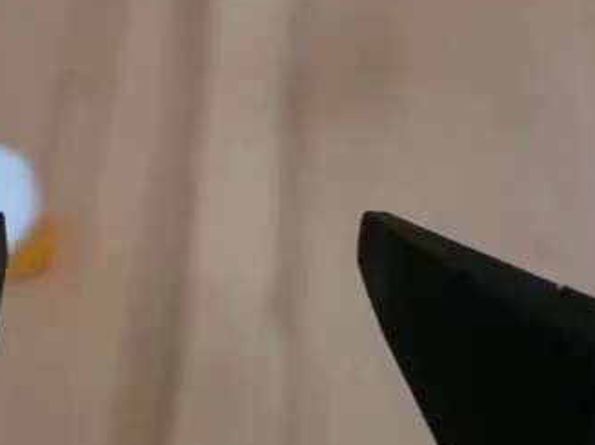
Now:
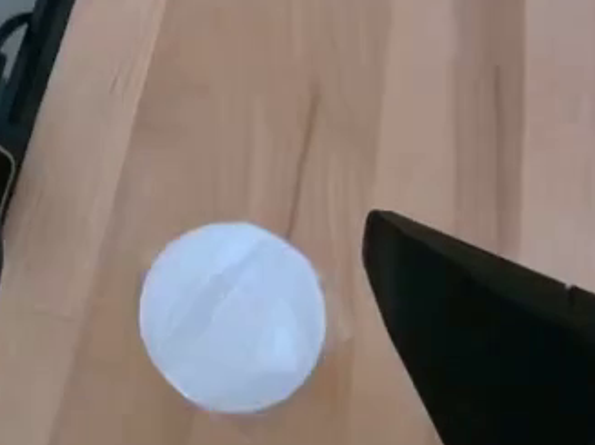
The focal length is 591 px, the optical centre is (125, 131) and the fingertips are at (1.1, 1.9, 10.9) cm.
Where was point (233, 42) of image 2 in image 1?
[13, 26]
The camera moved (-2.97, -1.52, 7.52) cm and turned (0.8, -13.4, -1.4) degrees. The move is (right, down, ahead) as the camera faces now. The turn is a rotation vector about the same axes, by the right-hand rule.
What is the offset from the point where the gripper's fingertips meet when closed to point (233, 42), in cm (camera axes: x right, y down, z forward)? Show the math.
In image 1: (13, 26)
Lens distortion: small
Without the rotation = (13, 26) rotated by (-0.8, 13.4, 1.4) degrees = (155, 35)
Shift in x = 155 - 233 = -78 px
Pixels from centre = 155 - 125 = 30 px
Depth = (focal length · move right - pixels from centre · move ahead) / shift = (591 · (-2.97) - 30 · 7.52) / (-78) = (-1755.27 - 225.6) / (-78) = -1980.87 / (-78) = 25.4 cm
Right of the camera = (x - centre x) · depth / focal length = (233 - 125) · 25.4 / 591 = 4.6 cm
Down from the camera = (y - centre y) · depth / focal length = (42 - 131) · 25.4 / 591 = -3.8 cm
Offset = (right, down, depth) - fingertips = (4.6, -3.8, 25.4) - (1.1, 1.9, 10.9) = (3.5, -5.7, 14.5) cm
Would closing now pinch that exact spot? no
